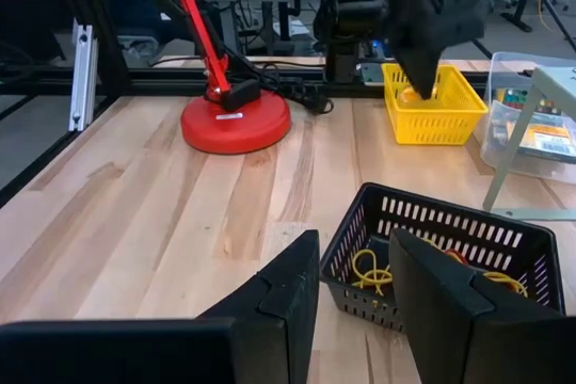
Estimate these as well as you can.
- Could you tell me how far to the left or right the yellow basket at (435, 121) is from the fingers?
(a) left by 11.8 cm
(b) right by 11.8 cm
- (b) right by 11.8 cm
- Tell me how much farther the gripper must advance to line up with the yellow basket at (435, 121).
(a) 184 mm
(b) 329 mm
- (b) 329 mm
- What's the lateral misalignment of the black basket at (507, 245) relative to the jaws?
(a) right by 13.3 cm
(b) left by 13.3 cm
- (a) right by 13.3 cm
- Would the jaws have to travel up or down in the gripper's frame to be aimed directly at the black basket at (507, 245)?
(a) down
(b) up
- (a) down
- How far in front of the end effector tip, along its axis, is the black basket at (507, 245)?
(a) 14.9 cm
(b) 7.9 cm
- (a) 14.9 cm
